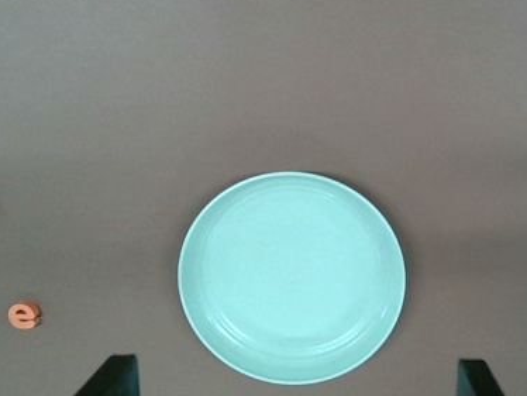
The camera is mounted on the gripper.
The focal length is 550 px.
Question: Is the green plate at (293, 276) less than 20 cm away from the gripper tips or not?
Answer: nope

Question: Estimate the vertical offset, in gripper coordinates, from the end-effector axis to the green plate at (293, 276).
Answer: down by 7.3 cm

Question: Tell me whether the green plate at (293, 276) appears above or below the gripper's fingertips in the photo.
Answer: above

